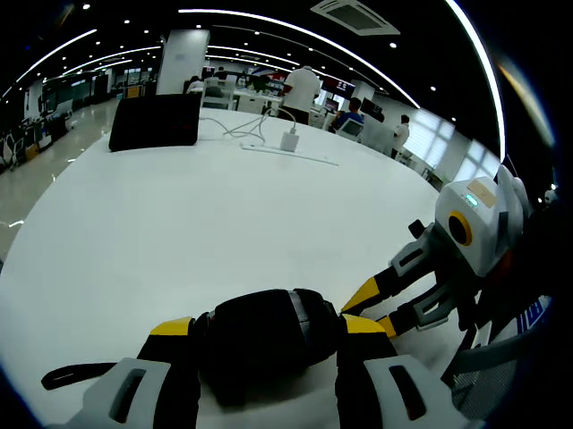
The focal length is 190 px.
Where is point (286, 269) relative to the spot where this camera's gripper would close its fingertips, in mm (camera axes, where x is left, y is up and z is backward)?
(-6, 10, -86)

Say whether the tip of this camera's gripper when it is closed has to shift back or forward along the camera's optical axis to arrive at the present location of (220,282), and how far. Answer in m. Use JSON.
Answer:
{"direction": "forward", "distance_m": 0.053}

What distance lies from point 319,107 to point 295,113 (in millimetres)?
1354

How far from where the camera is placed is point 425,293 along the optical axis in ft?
0.426

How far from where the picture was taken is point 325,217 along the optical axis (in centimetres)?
29.6

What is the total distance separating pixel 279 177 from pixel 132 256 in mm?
283

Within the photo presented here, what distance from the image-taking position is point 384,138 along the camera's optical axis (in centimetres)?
156.0

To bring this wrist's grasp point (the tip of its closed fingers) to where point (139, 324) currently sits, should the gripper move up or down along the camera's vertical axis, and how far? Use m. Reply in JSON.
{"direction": "down", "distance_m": 0.026}

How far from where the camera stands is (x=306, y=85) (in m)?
2.162

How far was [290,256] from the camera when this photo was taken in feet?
0.714

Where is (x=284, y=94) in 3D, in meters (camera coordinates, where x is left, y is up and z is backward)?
(-0.107, 1.915, -2.310)

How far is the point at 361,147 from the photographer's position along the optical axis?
0.993 metres

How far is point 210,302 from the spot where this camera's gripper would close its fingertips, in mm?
72

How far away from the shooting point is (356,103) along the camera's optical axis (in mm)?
2410

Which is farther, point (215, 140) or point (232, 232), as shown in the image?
point (215, 140)

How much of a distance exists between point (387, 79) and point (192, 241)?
6.117m

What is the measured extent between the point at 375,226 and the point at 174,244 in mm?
330

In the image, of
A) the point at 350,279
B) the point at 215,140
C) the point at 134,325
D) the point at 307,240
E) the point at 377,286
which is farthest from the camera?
the point at 215,140

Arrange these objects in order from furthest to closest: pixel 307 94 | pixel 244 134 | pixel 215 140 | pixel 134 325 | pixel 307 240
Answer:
pixel 307 94, pixel 244 134, pixel 215 140, pixel 307 240, pixel 134 325

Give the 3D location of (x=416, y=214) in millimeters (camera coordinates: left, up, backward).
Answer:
(-427, 30, -465)

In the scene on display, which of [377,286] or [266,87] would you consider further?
[266,87]

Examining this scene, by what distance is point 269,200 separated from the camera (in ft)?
0.947

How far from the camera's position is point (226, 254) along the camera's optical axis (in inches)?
7.68

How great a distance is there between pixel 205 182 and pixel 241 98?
3230 mm

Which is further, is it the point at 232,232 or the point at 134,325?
the point at 232,232

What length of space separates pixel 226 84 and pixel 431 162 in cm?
520.4

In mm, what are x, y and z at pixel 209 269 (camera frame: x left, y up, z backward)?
(66, -44, -175)
